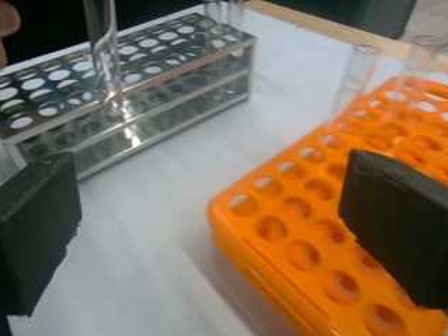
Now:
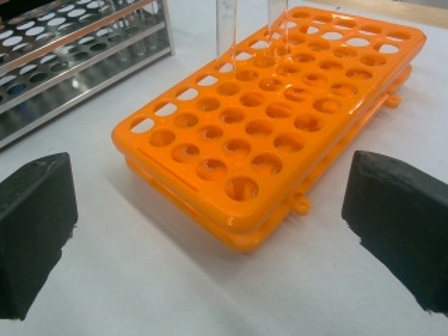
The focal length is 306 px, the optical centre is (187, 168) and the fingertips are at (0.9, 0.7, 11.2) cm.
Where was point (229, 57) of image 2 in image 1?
[333, 127]
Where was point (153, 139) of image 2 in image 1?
[261, 228]
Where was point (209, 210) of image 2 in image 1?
out of view
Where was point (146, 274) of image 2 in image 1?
out of view
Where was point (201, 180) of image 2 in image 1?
[332, 303]
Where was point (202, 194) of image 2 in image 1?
[336, 324]
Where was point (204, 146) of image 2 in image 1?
[327, 251]
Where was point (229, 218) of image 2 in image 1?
out of view
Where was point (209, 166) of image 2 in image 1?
[340, 284]
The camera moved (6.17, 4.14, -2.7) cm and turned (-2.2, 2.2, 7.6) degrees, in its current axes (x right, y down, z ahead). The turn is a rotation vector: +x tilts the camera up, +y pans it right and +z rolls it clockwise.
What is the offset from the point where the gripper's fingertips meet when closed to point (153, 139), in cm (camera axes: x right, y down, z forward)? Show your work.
Same point in image 1: (261, 228)
Lens distortion: small
With the camera's turn undone = (261, 228) rotated by (2.2, -2.2, -7.6) degrees = (255, 206)
Shift in x = 255 - 153 = 102 px
Pixels from centre = 255 - 187 = 68 px
Depth = (focal length · move right - pixels from centre · move ahead) / shift = (306 · 6.17 - 68 · (-2.7)) / 102 = (1888.02 - (-183.6)) / 102 = 2071.62 / 102 = 20.3 cm
Right of the camera = (x - centre x) · depth / focal length = (153 - 187) · 20.3 / 306 = -2.3 cm
Down from the camera = (y - centre y) · depth / focal length = (139 - 168) · 20.3 / 306 = -1.9 cm
From the fingertips = (right, down, depth) - fingertips = (-2.3, -1.9, 20.3) - (0.9, 0.7, 11.2) = (-3.2, -2.6, 9.1) cm
Would the fingertips close on that exact spot? no
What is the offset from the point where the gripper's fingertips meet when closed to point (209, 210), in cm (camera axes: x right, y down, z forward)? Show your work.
Same point in image 1: out of view, so can't triangulate
Depth by eye ≈ 16.5 cm
Right of the camera = (x - centre x) · depth / focal length = (209 - 187) · 16.5 / 306 = 1.2 cm
Down from the camera = (y - centre y) · depth / focal length = (210 - 168) · 16.5 / 306 = 2.3 cm
From the fingertips = (right, down, depth) - fingertips = (1.2, 2.3, 16.5) - (0.9, 0.7, 11.2) = (0.3, 1.6, 5.3) cm
Would the fingertips close on that exact spot? no
